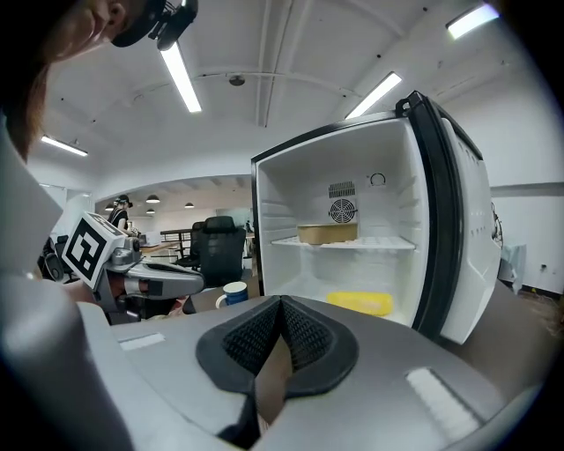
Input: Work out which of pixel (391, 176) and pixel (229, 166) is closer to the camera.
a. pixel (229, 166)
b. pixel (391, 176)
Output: b. pixel (391, 176)
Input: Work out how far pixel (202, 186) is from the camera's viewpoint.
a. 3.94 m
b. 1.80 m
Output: a. 3.94 m
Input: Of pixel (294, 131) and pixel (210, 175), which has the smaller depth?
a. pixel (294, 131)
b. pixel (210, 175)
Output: b. pixel (210, 175)
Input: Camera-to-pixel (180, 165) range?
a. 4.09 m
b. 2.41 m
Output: b. 2.41 m
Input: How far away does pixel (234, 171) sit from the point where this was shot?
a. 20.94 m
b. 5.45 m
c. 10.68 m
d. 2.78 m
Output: d. 2.78 m
